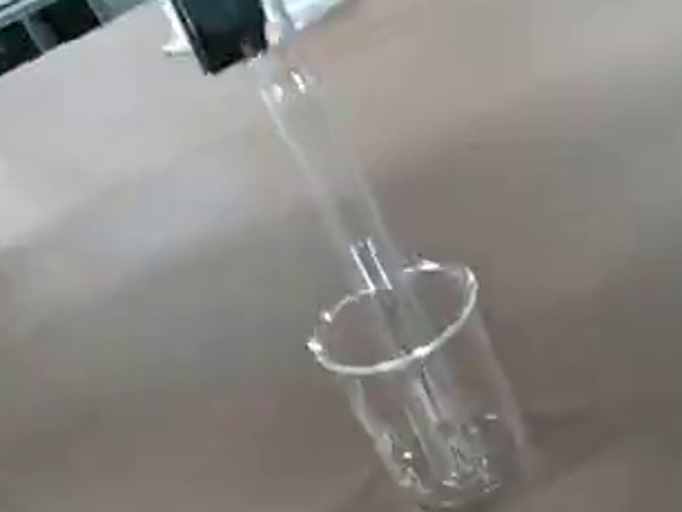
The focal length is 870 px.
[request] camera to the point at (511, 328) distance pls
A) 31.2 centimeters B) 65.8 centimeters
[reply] A
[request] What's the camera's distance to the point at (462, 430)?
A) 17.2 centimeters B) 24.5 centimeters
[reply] B
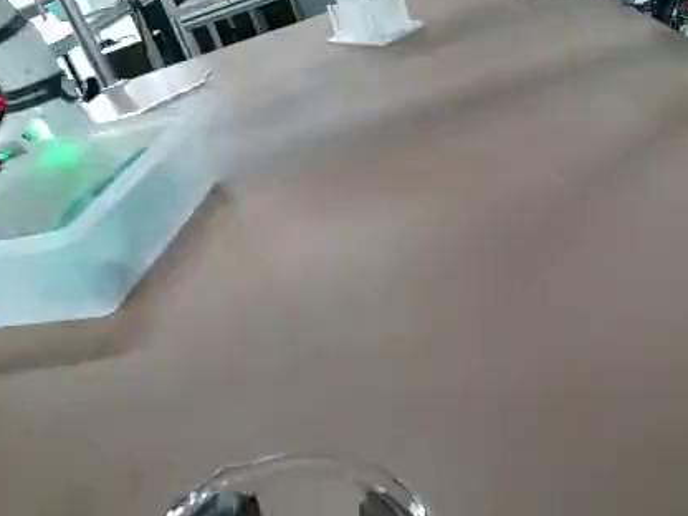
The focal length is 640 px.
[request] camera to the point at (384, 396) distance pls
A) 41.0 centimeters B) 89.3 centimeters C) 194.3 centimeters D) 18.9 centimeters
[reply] A
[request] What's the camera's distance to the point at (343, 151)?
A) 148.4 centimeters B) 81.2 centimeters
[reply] B
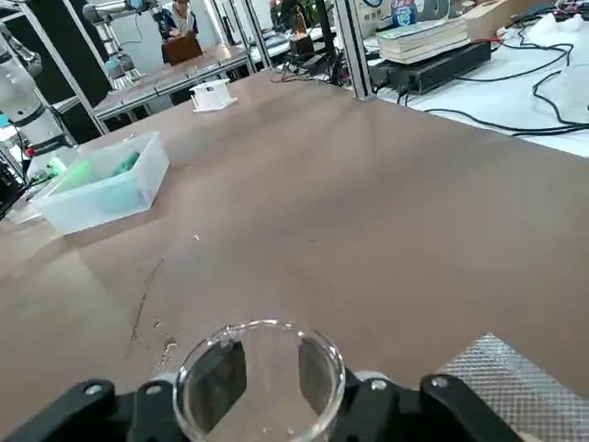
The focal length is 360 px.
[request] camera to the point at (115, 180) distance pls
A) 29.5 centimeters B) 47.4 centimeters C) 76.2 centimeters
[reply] C
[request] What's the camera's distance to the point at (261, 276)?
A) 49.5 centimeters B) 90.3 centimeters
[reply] A
